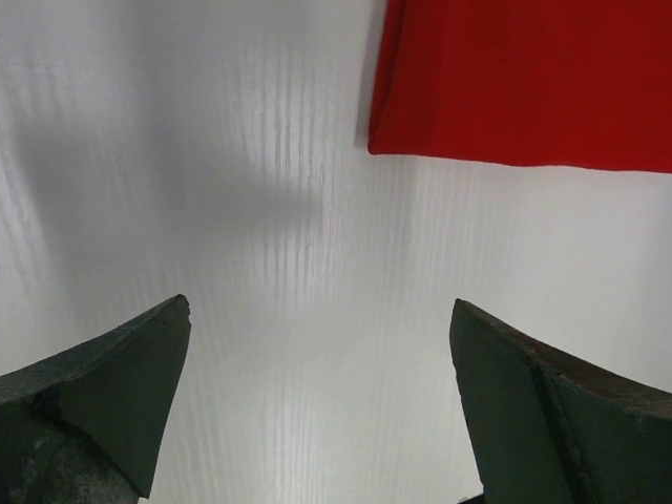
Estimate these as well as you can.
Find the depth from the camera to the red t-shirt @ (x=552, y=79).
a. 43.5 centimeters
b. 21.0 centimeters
b.
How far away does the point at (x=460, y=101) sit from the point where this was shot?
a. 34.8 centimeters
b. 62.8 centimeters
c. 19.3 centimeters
c.
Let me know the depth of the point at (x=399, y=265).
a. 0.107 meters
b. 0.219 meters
b.
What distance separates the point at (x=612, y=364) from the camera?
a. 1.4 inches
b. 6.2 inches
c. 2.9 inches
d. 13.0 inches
d.
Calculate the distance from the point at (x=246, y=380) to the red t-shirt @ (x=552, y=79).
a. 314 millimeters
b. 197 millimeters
b.
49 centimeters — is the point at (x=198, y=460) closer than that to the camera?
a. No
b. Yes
b.
